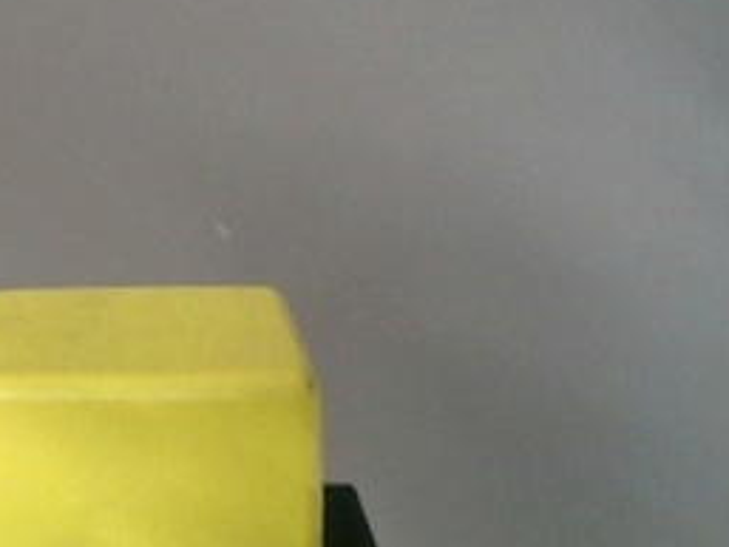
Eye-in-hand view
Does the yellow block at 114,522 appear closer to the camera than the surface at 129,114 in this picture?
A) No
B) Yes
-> B
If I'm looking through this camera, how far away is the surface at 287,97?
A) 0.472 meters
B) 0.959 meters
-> A
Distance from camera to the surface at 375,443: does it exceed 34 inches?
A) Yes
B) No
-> B
